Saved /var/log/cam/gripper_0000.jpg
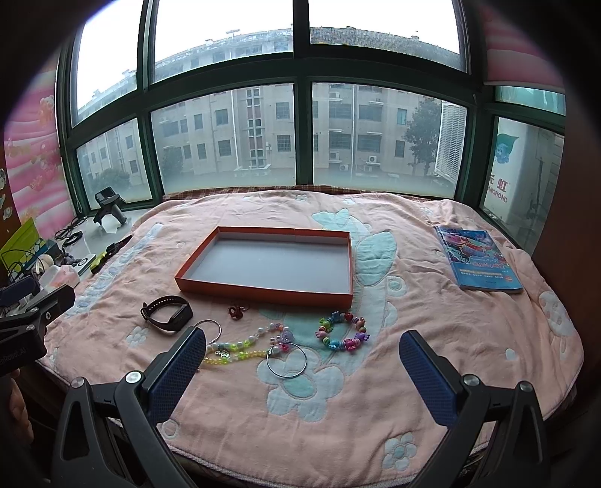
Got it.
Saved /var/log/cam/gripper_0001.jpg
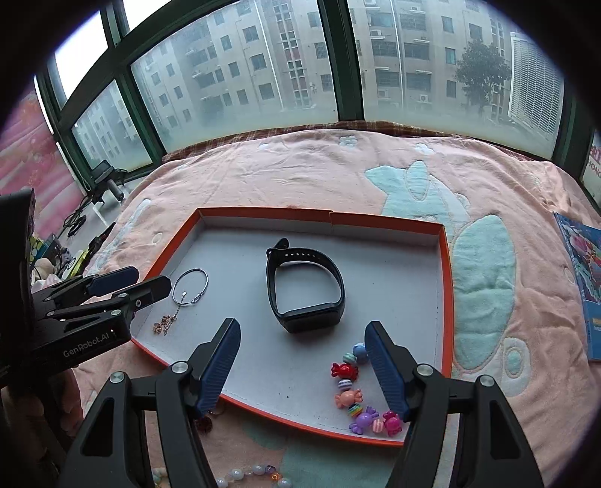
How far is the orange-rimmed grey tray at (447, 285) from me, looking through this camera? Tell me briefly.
Maybe 0.160 m.
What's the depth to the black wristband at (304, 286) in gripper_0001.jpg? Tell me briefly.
The black wristband at (304, 286) in gripper_0001.jpg sits about 0.212 m away.
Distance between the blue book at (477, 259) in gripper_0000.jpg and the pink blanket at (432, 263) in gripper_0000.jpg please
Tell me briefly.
They're about 0.126 m apart.
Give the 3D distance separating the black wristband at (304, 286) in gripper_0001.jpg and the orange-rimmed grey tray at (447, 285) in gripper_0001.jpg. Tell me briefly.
Somewhere around 0.127 m.
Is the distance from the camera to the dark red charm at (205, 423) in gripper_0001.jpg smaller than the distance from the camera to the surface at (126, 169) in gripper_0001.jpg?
Yes
